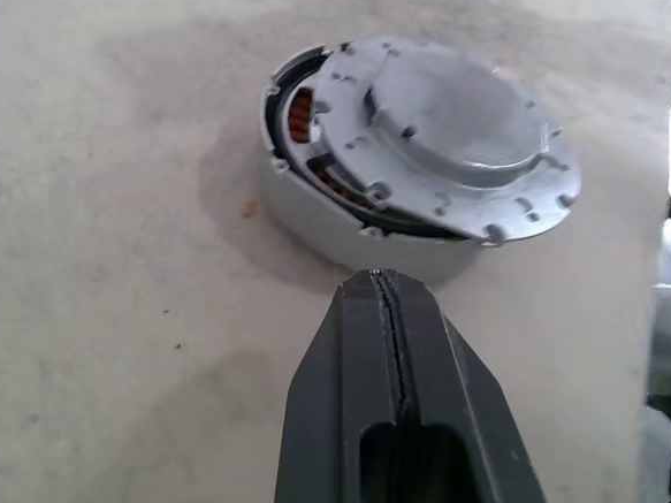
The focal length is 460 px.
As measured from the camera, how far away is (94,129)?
15.7 centimetres

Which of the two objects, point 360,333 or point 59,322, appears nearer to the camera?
point 360,333

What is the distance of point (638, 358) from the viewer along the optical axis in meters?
0.16

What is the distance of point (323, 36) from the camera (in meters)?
0.22

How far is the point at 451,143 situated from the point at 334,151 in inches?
1.35

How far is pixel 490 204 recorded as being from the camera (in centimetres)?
13.4

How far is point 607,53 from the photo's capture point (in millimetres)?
280

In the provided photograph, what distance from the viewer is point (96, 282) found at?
0.13 metres

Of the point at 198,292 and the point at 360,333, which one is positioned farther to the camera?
the point at 198,292

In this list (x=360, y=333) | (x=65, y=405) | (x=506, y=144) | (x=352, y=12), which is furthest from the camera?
(x=352, y=12)

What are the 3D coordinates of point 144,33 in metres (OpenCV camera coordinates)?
(-0.081, -0.092, 0.189)

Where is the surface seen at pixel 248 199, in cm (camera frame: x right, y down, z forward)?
(-3.0, -1.8, 15.5)

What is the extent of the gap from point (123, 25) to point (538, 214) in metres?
0.18

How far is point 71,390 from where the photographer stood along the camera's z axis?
0.11 meters

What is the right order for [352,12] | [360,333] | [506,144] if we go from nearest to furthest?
1. [360,333]
2. [506,144]
3. [352,12]

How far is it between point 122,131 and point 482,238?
0.417 feet

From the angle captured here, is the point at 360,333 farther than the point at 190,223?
No

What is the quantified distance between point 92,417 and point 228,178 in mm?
85

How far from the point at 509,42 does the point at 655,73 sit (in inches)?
4.03

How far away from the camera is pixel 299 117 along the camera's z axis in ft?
0.53

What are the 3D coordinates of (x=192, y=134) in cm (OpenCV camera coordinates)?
(-5.2, -4.3, 16.6)

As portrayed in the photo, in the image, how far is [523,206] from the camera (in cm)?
13.8

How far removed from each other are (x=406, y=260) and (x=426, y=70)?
2.50 inches
